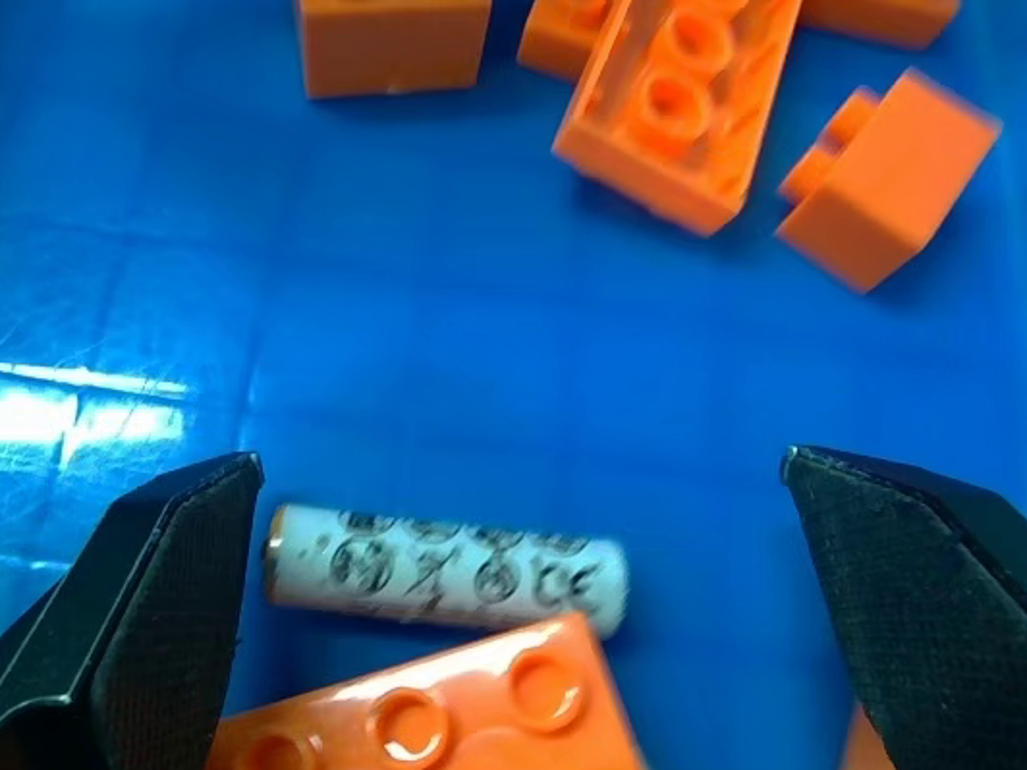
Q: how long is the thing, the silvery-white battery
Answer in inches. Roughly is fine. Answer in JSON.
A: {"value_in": 2}
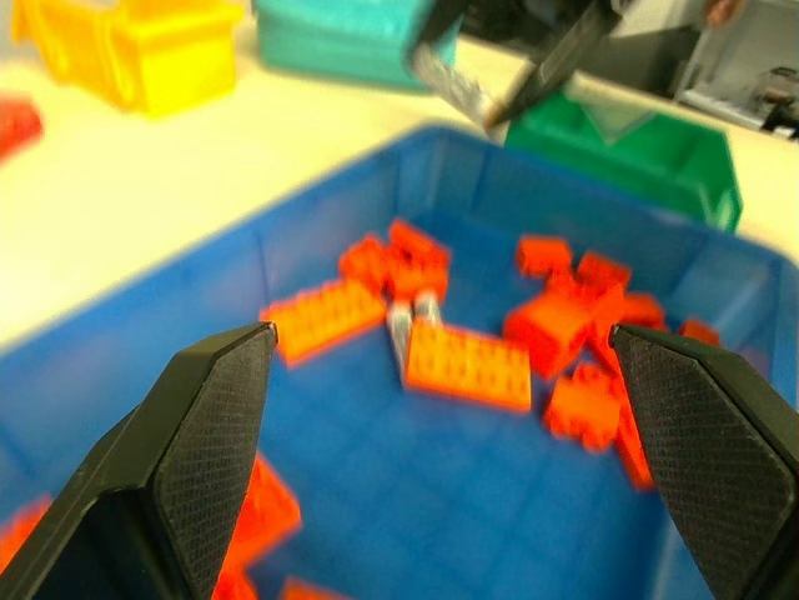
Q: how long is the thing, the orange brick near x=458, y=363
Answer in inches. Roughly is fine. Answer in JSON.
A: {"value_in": 2}
